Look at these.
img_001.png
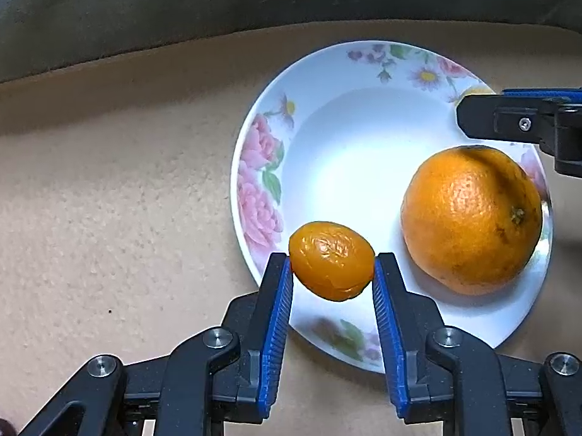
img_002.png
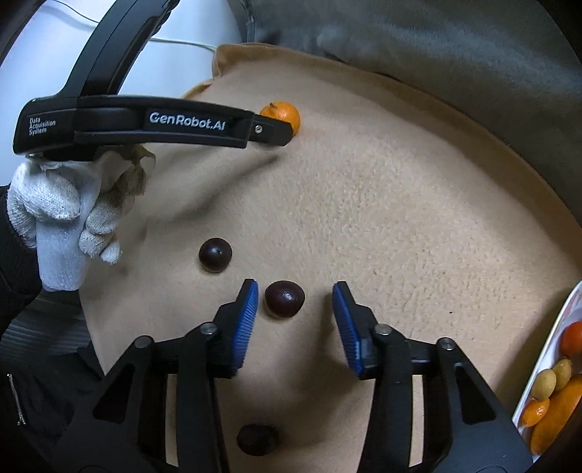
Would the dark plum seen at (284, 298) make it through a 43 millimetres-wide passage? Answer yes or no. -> yes
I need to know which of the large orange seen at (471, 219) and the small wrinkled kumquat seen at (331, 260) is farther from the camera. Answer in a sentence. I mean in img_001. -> The large orange sits farther back.
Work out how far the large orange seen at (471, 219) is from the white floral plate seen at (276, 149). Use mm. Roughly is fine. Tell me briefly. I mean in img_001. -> Just about 90 millimetres.
